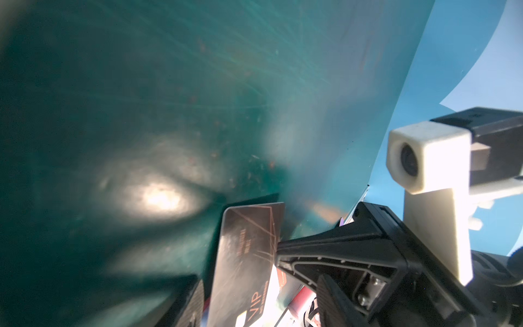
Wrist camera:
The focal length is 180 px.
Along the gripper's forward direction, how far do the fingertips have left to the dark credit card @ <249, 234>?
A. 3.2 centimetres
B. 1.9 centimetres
B.
